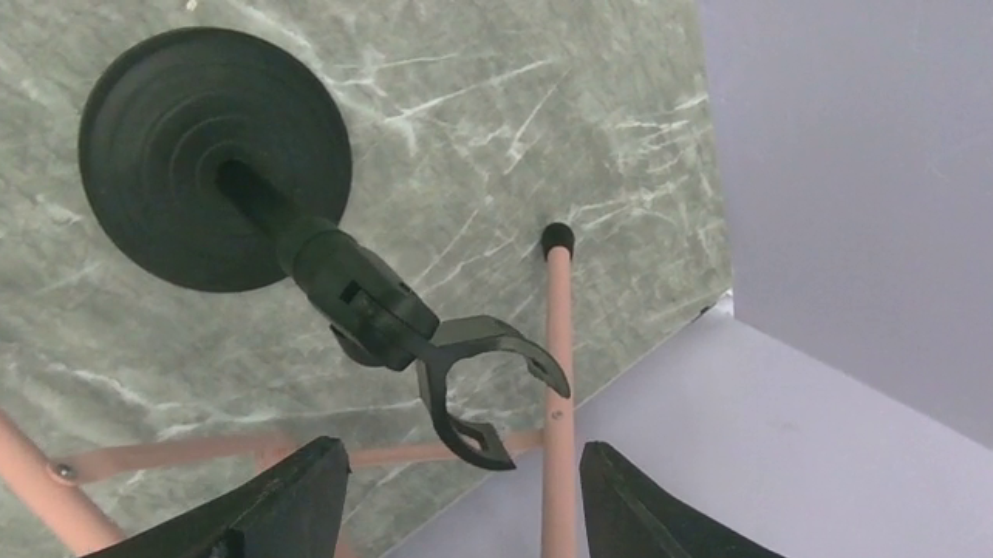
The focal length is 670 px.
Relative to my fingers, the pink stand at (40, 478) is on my left.
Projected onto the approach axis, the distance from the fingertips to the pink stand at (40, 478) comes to 1.9 cm.
